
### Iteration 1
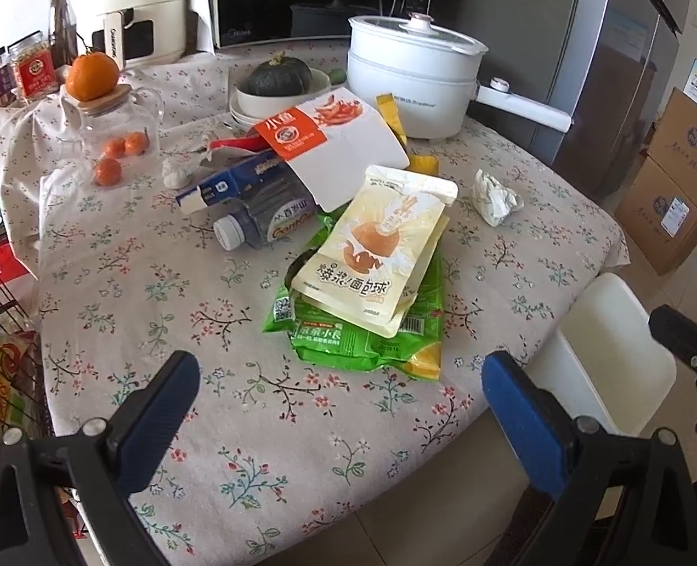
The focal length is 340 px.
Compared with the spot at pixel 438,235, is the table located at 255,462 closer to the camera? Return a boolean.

true

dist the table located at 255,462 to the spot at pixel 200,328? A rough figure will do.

0.13 meters

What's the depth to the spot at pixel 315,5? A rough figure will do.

0.46 meters


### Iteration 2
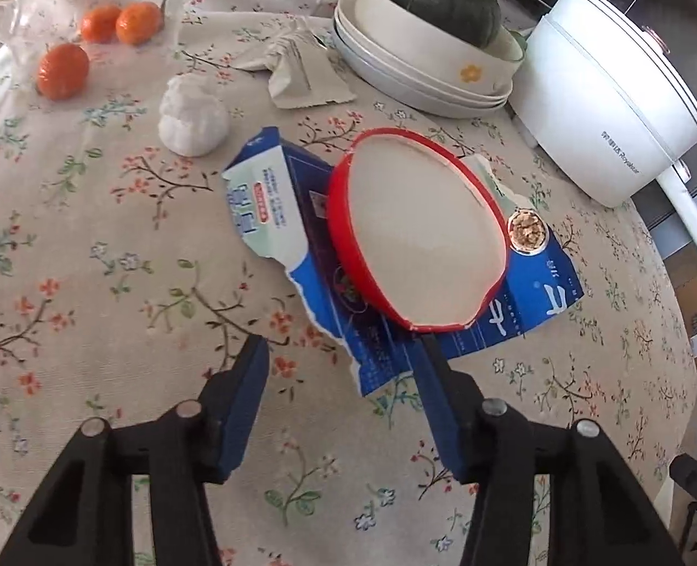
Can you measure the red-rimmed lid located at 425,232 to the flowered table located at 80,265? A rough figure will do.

0.18 meters

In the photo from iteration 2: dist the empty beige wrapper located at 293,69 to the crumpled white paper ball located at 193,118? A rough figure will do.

0.09 meters

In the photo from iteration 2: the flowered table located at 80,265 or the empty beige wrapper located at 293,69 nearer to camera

the flowered table

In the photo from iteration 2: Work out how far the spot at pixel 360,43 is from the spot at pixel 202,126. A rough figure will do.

0.14 meters

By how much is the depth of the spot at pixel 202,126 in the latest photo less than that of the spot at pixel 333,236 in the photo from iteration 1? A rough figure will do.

0.16 meters

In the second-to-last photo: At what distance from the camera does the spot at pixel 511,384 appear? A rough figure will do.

0.09 meters

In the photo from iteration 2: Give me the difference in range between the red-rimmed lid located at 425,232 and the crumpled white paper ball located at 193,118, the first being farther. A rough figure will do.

0.04 meters

